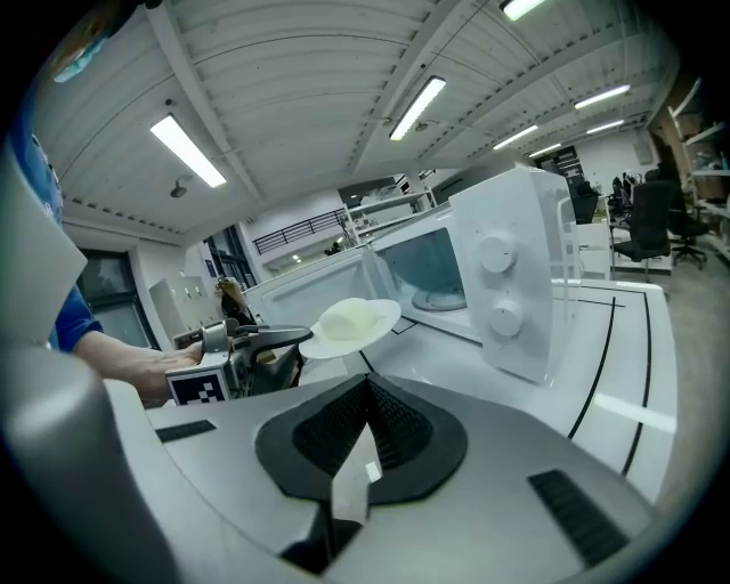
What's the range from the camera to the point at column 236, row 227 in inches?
199.2 inches

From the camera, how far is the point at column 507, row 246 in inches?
5.2 inches

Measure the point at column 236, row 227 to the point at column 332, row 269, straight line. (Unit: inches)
270.3 inches

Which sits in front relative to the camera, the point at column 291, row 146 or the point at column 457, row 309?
the point at column 457, row 309

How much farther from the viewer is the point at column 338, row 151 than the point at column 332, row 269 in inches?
82.0 inches

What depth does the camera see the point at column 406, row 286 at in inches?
22.0 inches

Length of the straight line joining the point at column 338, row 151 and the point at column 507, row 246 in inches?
136.4 inches

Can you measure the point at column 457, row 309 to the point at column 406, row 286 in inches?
9.3 inches

